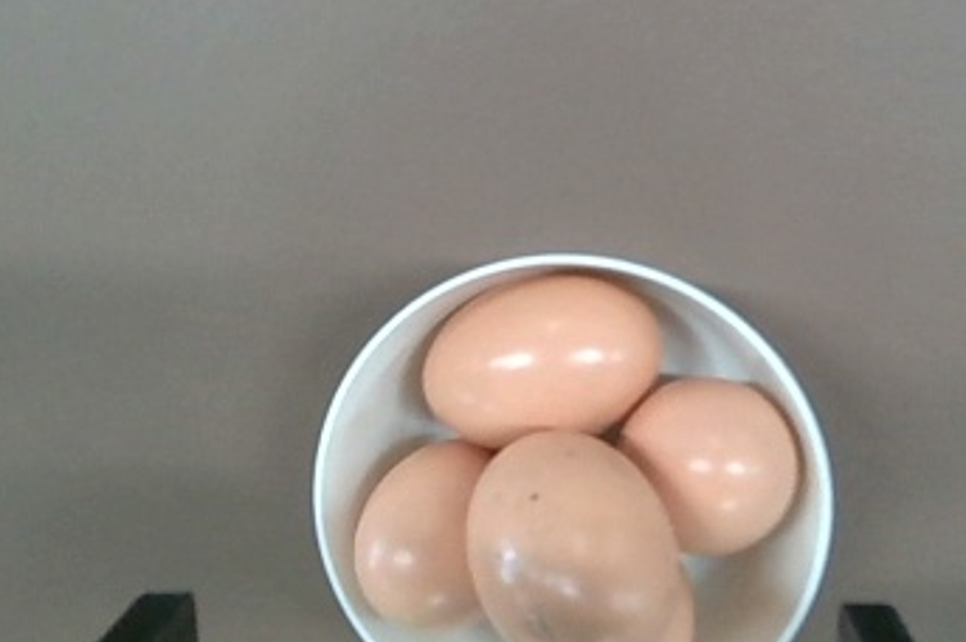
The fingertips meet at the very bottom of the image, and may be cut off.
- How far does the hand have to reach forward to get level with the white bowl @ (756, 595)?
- 94 mm.
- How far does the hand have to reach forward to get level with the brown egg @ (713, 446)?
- 81 mm.
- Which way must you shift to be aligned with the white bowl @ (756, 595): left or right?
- Right.
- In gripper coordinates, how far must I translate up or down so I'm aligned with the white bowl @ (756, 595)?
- 40 mm down.
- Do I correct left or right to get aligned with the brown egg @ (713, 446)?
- Right.
